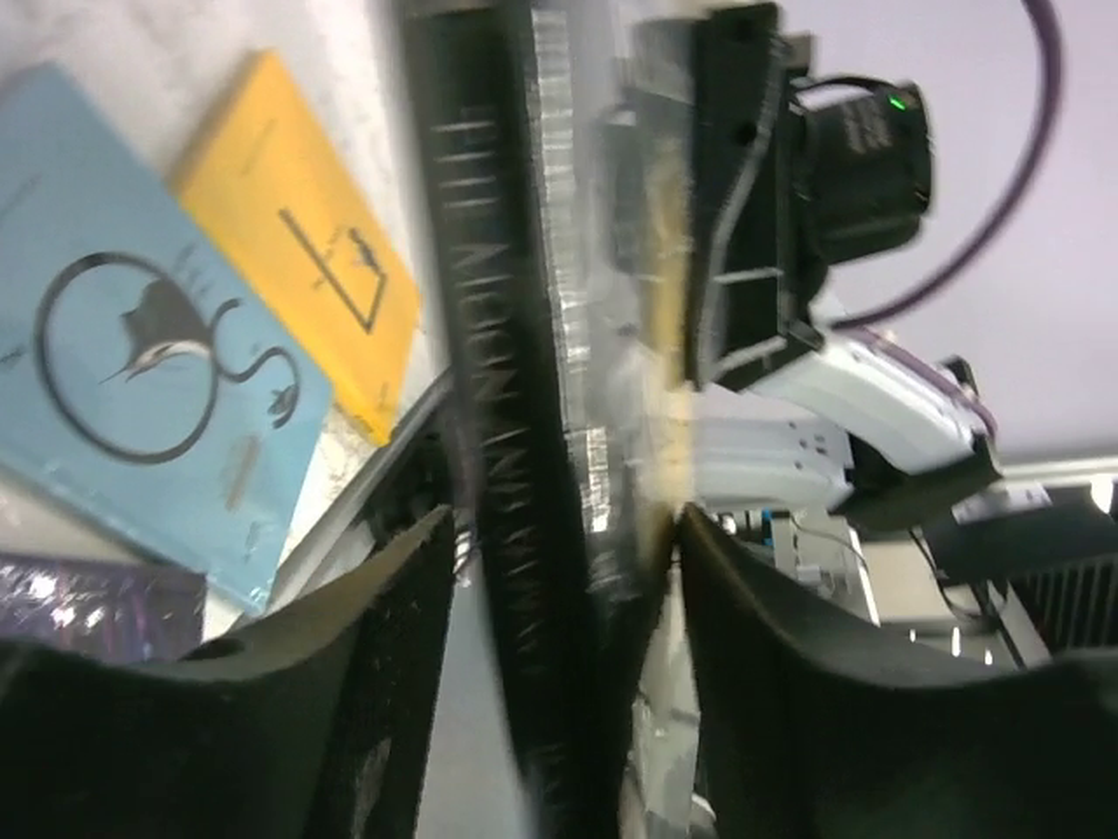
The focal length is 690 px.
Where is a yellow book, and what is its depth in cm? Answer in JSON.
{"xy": [262, 182], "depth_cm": 38.6}
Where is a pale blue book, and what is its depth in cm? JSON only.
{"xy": [165, 406], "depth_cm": 30.4}
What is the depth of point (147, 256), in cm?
30.2
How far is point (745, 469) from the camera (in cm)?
49.8
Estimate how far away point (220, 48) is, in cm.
38.3
